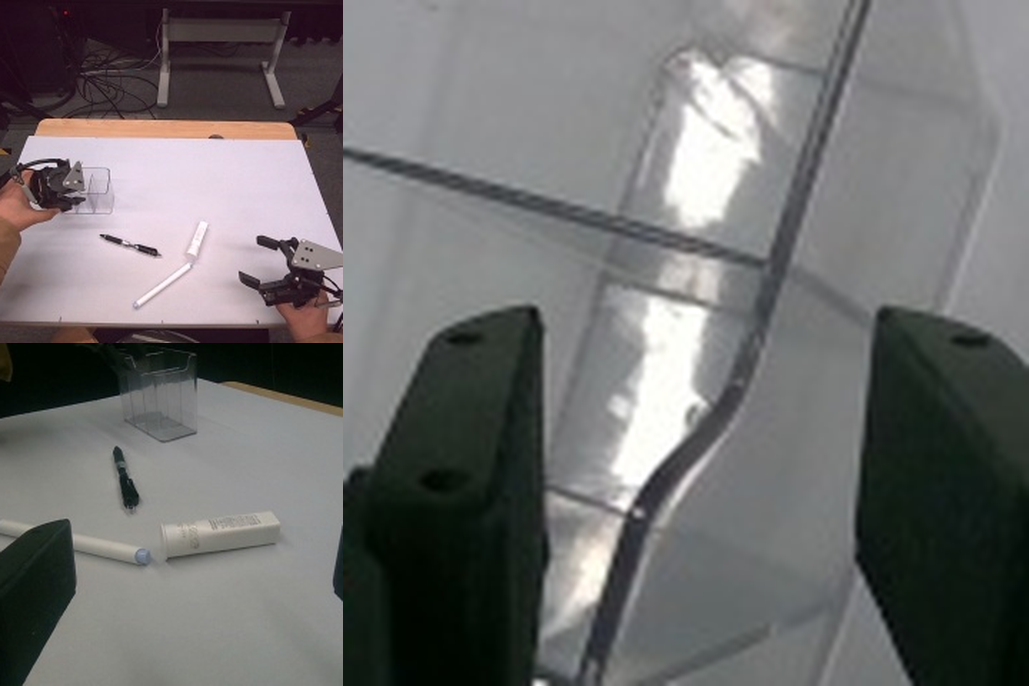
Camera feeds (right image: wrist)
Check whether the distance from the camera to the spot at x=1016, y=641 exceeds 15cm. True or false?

False.

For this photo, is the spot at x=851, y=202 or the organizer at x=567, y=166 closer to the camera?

The spot at x=851, y=202.

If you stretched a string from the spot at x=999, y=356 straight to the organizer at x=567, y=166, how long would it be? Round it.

13cm.

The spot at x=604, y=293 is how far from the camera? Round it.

21cm.

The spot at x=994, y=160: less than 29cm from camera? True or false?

True.

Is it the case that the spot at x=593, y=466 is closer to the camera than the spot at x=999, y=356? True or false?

False.

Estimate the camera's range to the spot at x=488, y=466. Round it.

8cm.

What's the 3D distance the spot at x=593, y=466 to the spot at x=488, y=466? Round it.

12cm.

